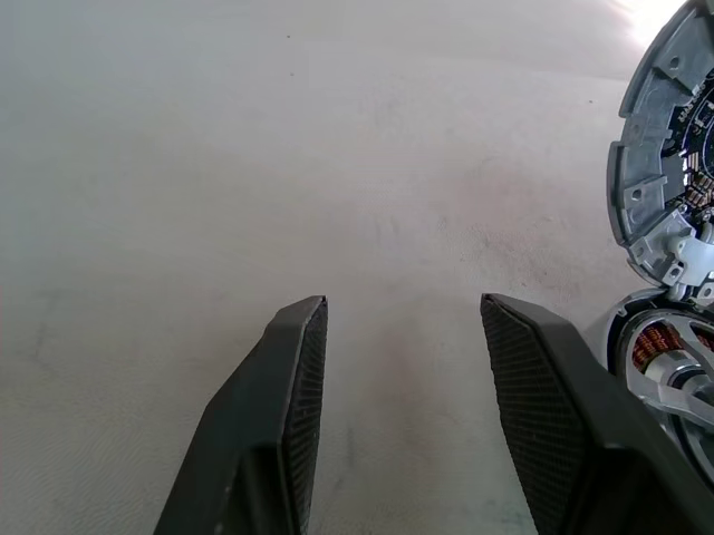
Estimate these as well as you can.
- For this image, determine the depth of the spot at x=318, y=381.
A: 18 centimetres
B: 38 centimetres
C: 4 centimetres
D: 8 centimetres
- D
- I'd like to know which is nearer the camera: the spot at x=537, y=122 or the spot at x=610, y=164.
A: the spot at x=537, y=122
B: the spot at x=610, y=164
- B
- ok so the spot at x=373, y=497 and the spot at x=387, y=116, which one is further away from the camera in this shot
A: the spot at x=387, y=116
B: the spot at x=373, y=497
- A
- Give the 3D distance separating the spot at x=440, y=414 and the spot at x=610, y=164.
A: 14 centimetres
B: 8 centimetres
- B
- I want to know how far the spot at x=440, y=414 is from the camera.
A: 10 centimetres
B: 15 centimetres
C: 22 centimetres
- A
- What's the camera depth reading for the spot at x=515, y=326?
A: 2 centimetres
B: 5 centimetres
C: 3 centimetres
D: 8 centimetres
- D
